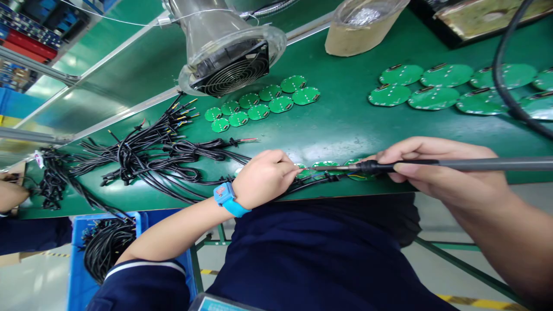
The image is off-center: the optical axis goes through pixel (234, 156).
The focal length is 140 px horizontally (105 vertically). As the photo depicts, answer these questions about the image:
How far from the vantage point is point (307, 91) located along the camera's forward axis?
0.814ft

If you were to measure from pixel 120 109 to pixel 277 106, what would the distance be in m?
0.730

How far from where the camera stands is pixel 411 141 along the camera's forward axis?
142 mm

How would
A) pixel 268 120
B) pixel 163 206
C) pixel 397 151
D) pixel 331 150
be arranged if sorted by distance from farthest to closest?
pixel 163 206 > pixel 268 120 > pixel 331 150 > pixel 397 151

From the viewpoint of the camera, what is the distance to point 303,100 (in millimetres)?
248

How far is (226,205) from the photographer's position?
0.578 feet

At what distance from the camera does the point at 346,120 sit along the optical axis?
8.67 inches

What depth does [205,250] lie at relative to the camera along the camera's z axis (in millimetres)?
826

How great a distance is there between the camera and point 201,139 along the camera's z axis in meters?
0.327

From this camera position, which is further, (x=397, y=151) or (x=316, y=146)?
(x=316, y=146)

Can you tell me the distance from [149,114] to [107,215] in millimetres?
427

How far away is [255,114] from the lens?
0.919ft

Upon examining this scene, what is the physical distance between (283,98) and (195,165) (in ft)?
0.863

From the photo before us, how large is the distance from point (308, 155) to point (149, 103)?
1.602 ft

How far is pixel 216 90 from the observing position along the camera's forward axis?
0.799 feet

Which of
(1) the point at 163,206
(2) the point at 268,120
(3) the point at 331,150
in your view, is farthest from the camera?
(1) the point at 163,206

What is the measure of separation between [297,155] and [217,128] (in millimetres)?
183

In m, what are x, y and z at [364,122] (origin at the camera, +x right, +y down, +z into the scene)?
(0.201, -0.069, 0.211)

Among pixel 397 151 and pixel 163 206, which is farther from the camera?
pixel 163 206

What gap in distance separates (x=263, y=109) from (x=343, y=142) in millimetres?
159

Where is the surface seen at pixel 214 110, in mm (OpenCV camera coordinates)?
(-46, -142, 318)

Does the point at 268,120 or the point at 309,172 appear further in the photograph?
the point at 268,120

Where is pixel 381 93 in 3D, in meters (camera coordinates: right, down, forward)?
(0.223, -0.125, 0.206)
